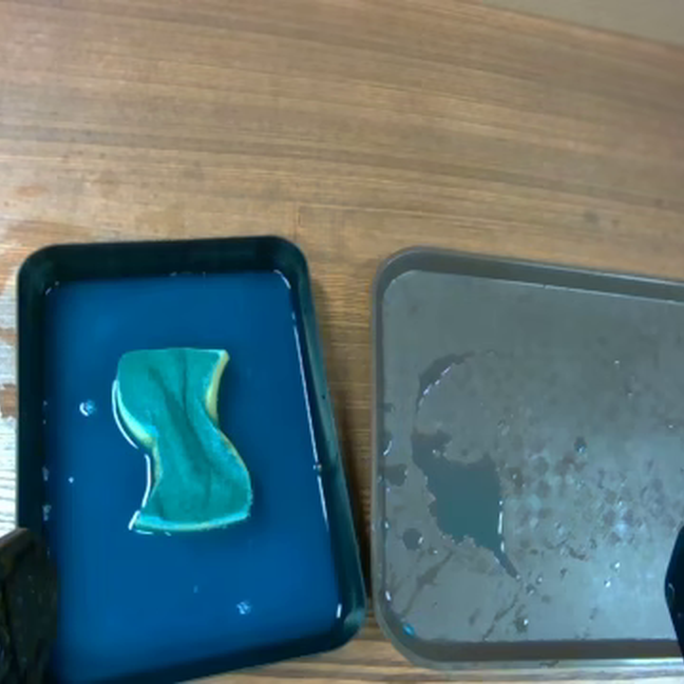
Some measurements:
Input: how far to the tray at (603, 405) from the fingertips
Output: approx. 17.3 inches
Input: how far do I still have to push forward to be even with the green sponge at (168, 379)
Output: approx. 10.5 inches
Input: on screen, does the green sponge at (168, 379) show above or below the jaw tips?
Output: above
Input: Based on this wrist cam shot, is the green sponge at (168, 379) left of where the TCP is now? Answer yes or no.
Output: yes
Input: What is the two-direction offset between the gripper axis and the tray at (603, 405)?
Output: right: 7.5 inches, down: 7.4 inches
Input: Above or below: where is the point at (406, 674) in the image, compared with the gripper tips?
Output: below
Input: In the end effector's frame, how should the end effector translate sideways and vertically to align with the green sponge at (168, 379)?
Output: left: 4.8 inches, down: 4.7 inches
